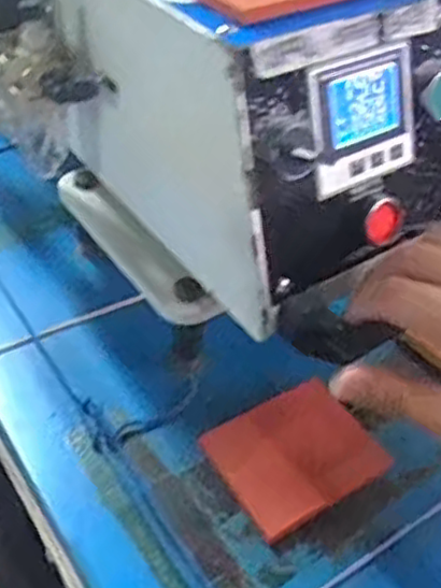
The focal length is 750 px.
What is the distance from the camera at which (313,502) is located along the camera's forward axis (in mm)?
450

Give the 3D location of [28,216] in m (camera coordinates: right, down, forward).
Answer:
(-0.169, -0.069, 0.661)

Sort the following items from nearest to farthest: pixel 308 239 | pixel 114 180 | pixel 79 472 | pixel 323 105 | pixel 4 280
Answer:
pixel 323 105 → pixel 308 239 → pixel 79 472 → pixel 114 180 → pixel 4 280

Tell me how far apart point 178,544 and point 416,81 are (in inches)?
11.39

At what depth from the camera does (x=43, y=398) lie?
1.674ft

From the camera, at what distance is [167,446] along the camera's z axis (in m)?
0.484

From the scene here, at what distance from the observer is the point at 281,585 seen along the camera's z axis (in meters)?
0.419

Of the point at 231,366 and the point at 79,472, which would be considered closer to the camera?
the point at 79,472

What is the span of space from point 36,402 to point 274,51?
11.31 inches

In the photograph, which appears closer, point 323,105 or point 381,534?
point 323,105

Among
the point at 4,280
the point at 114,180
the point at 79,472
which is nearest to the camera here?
the point at 79,472

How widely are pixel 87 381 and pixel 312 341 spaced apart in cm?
18.0

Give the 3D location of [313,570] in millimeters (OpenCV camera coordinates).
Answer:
(50, 146, 423)

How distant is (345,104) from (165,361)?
23.3 centimetres

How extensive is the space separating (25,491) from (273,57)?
0.991ft

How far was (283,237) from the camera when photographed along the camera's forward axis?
41.7cm

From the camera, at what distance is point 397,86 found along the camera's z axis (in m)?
0.397

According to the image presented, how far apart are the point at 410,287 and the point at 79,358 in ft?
0.867

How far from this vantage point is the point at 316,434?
18.76 inches

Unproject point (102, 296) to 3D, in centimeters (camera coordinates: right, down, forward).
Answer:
(-9.0, 0.0, 58.3)

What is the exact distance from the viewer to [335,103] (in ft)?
1.243

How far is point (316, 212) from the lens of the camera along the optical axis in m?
0.411

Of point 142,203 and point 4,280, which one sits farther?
point 4,280
